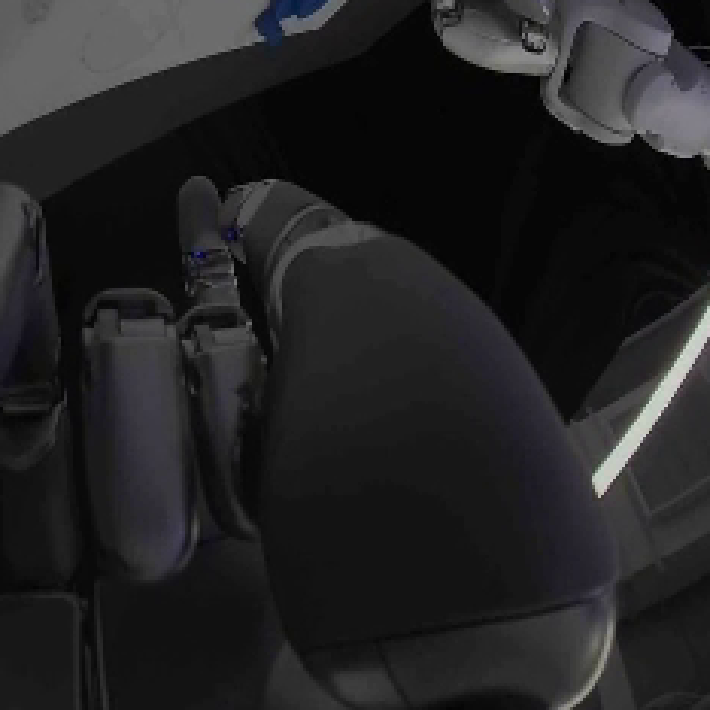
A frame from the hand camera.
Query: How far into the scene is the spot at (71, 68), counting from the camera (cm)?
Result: Close to 15.5 cm.
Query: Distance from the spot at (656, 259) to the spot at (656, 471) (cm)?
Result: ~130.2 cm
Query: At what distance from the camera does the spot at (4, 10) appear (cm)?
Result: 9.1 cm from the camera.
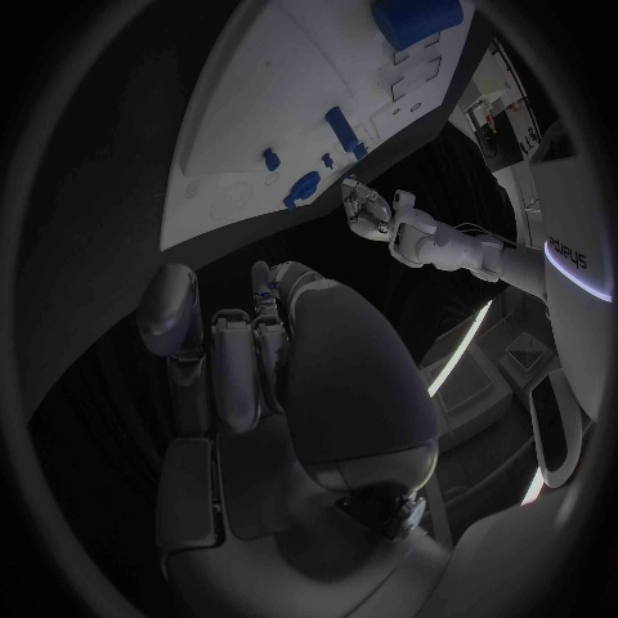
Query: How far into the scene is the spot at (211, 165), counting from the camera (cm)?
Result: Close to 10.5 cm.
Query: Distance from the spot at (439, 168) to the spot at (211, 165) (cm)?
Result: ~138.0 cm
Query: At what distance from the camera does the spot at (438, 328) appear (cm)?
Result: 100.2 cm from the camera.
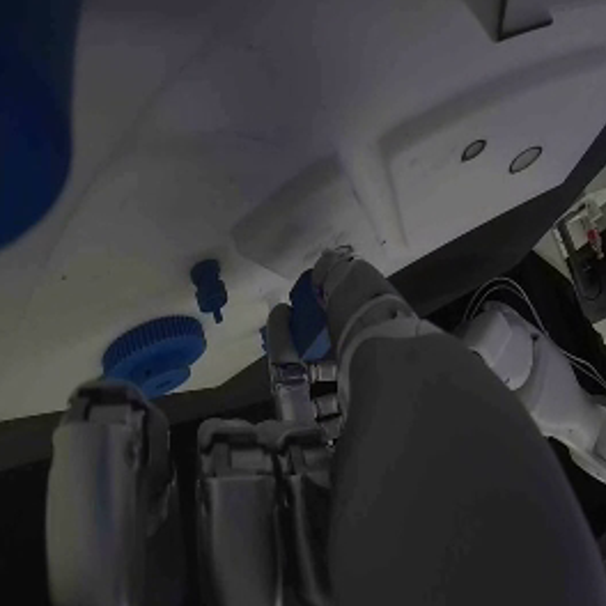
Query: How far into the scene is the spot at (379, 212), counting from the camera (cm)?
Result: Close to 16.2 cm.
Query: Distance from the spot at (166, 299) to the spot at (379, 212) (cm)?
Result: ~11.4 cm
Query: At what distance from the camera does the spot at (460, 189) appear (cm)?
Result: 16.0 cm from the camera.
